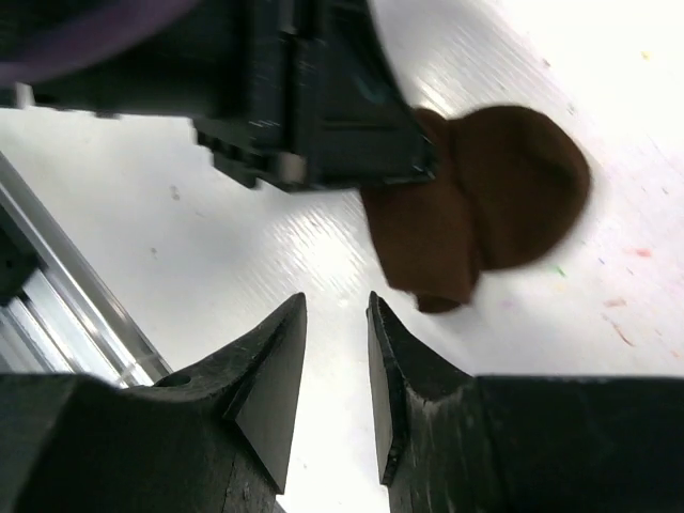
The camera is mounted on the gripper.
distance camera the spot at pixel (608, 187) Answer: It's roughly 20.3 cm from the lens.
depth from camera for the spot at pixel (212, 298) Answer: Roughly 26.4 cm.
Tell me the distance between the camera and the spot at pixel (648, 97). Answer: The camera is 19.6 cm from the spot at pixel (648, 97).
The spot at pixel (212, 298) from the spot at pixel (304, 253), distance? Answer: 6.9 cm
